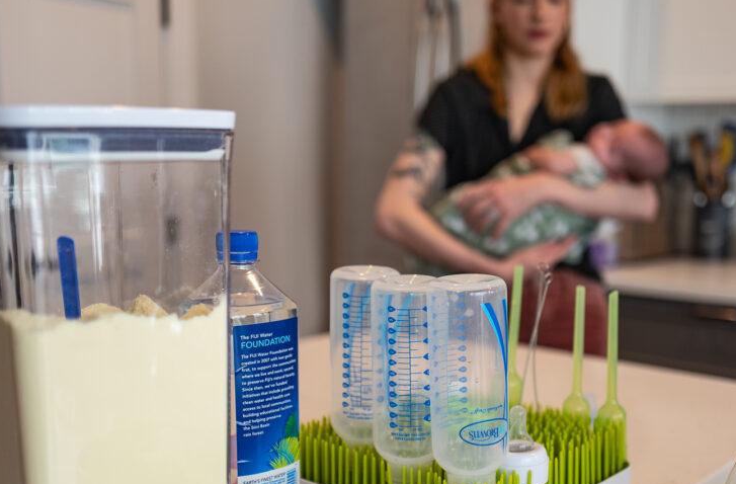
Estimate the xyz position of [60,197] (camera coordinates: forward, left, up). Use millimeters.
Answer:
(625, 212, 30)

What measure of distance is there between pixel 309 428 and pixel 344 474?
104 mm

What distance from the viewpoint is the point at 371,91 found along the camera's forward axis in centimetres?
295

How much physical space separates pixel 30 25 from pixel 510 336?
6.60 ft

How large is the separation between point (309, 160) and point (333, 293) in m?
2.32

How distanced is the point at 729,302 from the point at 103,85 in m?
1.95

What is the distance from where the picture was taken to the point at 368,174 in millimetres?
2984

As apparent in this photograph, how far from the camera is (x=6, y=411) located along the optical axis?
631 mm

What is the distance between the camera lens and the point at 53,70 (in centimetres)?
262

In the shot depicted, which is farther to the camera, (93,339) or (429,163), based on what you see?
(429,163)

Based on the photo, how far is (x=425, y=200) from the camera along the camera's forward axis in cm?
244

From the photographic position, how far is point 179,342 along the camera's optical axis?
687mm

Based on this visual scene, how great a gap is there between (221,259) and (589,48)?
2.18 m

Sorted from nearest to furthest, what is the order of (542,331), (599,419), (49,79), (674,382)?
(599,419) → (674,382) → (542,331) → (49,79)

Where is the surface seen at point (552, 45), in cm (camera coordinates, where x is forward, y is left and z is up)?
(229, -47, 50)

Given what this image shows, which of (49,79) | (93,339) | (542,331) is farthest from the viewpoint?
(49,79)

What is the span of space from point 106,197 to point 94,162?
3 centimetres

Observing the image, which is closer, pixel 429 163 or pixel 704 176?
pixel 429 163

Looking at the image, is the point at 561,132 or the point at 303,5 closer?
the point at 561,132

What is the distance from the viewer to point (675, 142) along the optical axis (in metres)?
3.09

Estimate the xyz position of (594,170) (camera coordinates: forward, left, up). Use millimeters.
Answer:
(2253, -578, 181)

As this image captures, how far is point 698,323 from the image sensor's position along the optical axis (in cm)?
245

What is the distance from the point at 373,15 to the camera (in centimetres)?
292
